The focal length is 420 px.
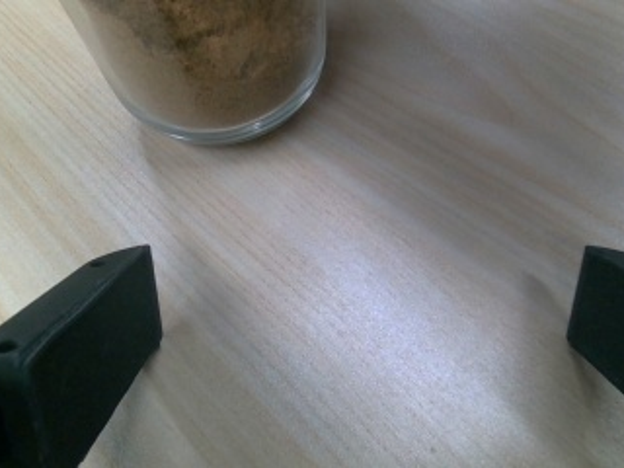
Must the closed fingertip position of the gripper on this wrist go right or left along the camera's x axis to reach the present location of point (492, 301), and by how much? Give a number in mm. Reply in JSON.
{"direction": "right", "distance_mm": 45}

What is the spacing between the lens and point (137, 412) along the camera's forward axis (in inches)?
4.70

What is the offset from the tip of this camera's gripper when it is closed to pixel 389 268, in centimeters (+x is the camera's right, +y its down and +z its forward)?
(1.3, 0.3, 2.6)

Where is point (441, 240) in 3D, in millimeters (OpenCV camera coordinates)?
(44, 2, 141)

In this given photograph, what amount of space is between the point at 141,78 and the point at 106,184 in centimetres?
4.6

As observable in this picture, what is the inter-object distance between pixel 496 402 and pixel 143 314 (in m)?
0.099

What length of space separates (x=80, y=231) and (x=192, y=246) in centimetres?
4.0

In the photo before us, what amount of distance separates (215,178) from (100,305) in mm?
87

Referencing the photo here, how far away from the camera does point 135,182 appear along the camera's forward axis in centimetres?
15.7

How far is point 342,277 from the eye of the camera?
13.8 centimetres

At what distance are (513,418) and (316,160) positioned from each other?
10.4cm

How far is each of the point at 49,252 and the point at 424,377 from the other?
0.130 metres

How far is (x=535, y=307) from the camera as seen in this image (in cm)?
13.1

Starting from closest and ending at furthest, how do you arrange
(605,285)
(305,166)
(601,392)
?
(605,285), (601,392), (305,166)

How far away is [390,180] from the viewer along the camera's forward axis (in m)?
0.152

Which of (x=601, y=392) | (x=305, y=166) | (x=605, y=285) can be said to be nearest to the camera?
(x=605, y=285)

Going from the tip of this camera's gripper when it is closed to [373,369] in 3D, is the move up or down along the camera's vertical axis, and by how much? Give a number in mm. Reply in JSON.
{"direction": "down", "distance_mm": 32}

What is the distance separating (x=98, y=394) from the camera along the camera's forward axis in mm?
75

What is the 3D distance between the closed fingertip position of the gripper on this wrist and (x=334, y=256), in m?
0.029

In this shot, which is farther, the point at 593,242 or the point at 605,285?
the point at 593,242

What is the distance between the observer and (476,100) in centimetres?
16.5

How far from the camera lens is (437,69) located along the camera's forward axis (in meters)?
0.172

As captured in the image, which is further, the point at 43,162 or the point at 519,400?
the point at 43,162

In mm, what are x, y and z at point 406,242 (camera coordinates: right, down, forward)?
(32, 3, 142)

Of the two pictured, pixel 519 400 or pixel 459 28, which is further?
pixel 459 28

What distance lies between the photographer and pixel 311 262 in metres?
0.140

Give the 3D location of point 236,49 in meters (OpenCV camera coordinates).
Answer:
(-0.022, -0.054, 0.123)
